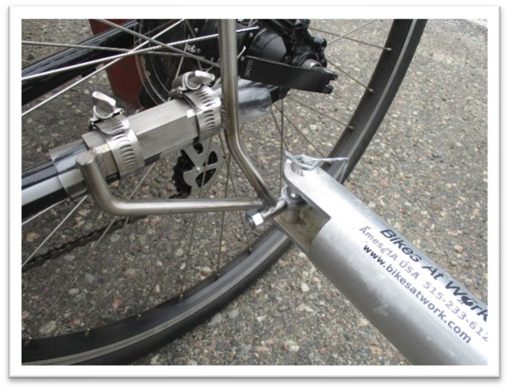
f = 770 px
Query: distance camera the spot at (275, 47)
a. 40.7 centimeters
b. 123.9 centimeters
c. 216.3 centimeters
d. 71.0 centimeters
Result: d
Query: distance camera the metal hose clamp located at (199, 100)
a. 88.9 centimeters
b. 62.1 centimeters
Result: b
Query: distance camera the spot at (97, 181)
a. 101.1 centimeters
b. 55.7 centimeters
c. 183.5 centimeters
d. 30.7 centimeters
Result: b
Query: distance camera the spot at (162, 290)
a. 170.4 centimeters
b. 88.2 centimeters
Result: b
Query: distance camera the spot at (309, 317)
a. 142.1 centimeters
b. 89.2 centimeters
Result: b
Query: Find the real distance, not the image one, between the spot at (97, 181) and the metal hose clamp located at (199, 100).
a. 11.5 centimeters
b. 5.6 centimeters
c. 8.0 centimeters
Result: a
